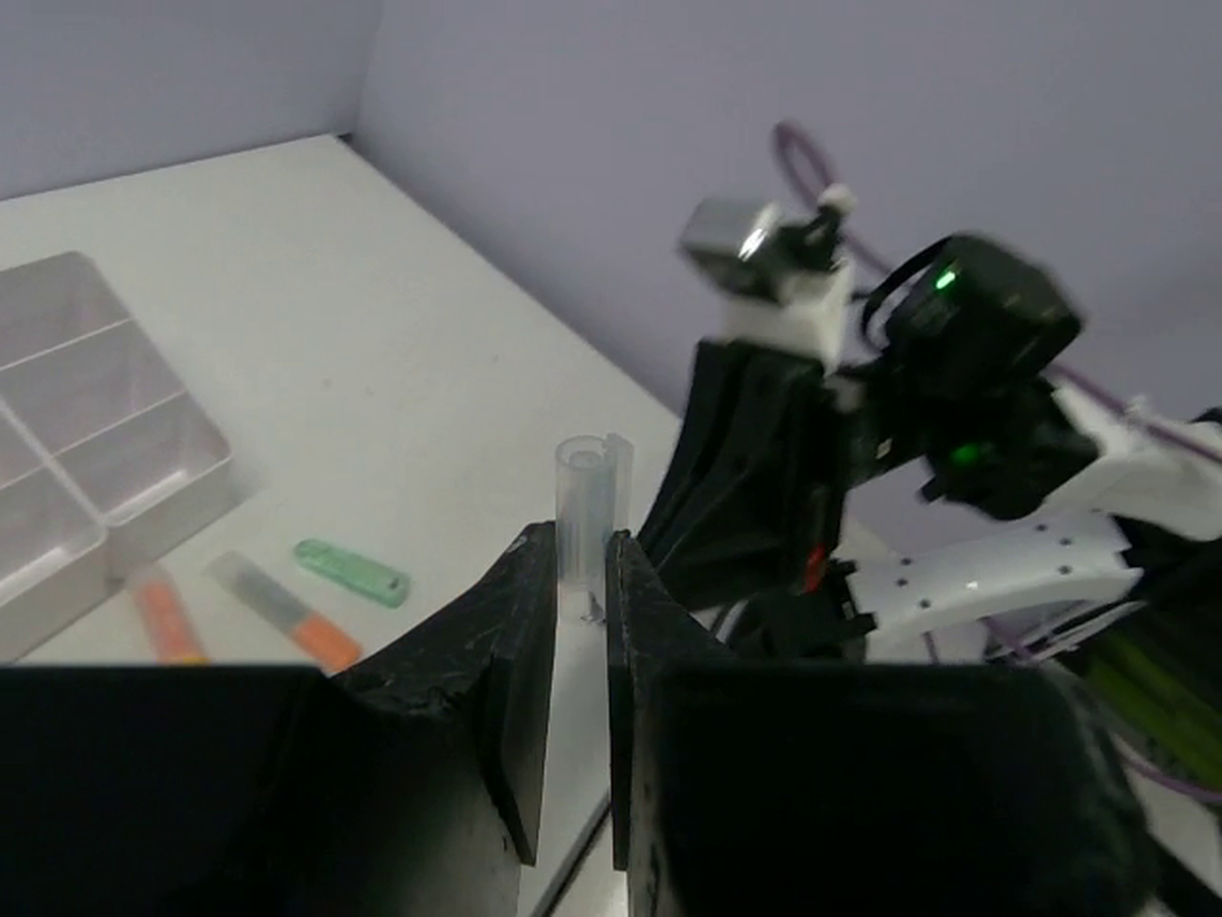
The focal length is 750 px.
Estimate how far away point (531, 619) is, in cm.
10.3
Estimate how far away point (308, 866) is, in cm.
3.8
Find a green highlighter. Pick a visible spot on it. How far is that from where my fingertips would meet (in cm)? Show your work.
Where the fingertips would meet: at (580, 549), depth ≈ 14.9 cm
Green highlighter: at (367, 577), depth ≈ 55.1 cm
Ahead = object depth − fingertip depth = 55.1 − 14.9 = 40.2 cm
Right of the fingertips ≈ -17.3 cm
Down from the fingertips ≈ 6.6 cm
Straight-line distance = √(ahead² + right² + down²) = √(40.2² + (-17.3)² + 6.6²) = 44.3 cm
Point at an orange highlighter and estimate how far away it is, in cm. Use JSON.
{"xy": [252, 587], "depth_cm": 50.8}
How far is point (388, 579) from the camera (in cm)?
55.7
